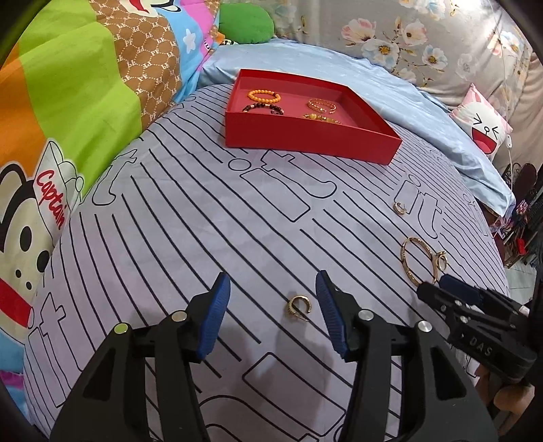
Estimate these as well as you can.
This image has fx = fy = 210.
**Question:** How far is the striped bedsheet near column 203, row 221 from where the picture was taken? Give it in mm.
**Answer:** 176 mm

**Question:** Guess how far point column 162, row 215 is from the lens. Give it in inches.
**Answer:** 6.8 in

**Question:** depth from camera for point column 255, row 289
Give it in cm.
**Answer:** 14.9 cm

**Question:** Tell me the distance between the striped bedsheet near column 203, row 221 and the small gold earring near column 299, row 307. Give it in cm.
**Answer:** 10.7 cm

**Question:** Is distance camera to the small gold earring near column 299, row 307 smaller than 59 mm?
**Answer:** No

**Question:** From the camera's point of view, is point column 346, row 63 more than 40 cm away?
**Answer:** Yes

